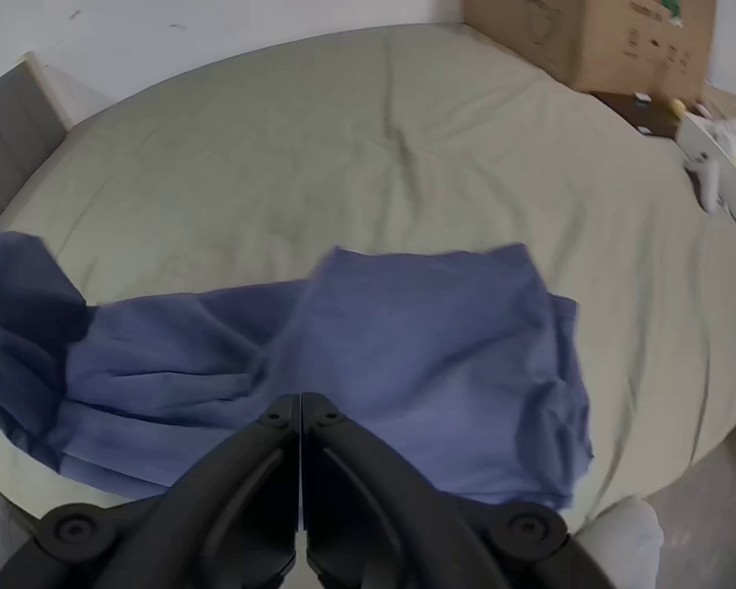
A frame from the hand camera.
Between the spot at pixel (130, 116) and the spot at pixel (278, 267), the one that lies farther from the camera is the spot at pixel (130, 116).
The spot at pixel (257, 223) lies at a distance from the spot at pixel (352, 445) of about 292 mm.
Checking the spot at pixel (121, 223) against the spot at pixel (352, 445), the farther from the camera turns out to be the spot at pixel (121, 223).
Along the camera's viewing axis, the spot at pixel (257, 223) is 321 mm out.
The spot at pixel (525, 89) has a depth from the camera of 466 mm.
